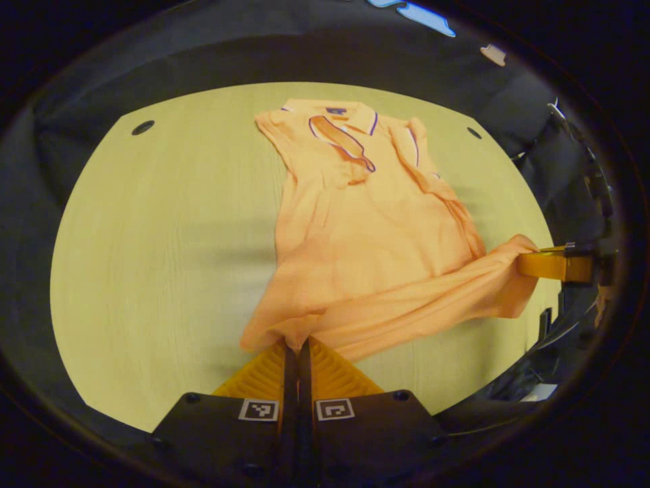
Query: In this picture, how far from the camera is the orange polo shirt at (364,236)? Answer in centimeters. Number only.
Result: 24.1
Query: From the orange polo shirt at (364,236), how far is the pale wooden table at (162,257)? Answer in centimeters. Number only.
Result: 23.9
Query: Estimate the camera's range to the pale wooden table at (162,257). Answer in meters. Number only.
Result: 0.203
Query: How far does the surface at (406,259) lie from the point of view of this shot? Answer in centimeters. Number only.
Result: 23.5
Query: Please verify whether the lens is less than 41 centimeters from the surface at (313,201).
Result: yes
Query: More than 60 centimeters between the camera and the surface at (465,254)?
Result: no
